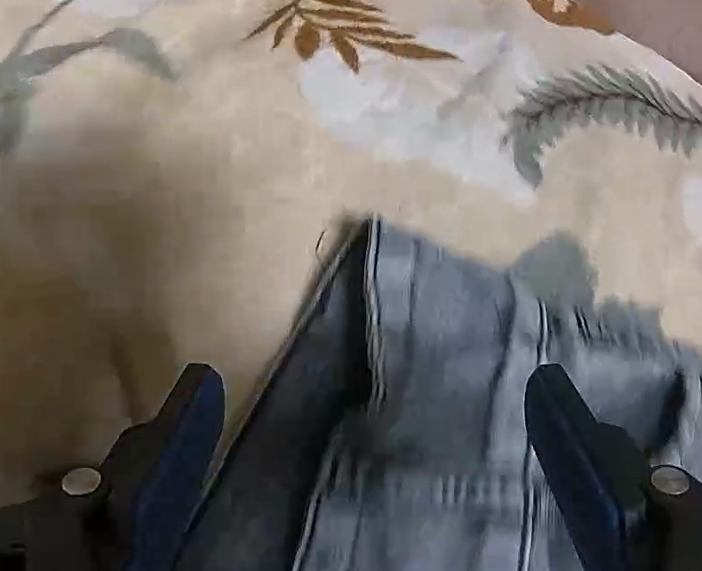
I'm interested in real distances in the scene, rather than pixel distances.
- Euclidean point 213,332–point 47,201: 0.064 m.
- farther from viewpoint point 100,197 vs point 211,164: Point 211,164.
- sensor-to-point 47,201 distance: 0.128 m.
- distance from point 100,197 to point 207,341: 0.054 m.
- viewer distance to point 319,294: 0.177 m.
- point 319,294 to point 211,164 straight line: 0.057 m.
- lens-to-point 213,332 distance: 0.165 m.
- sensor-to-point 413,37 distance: 0.246 m.
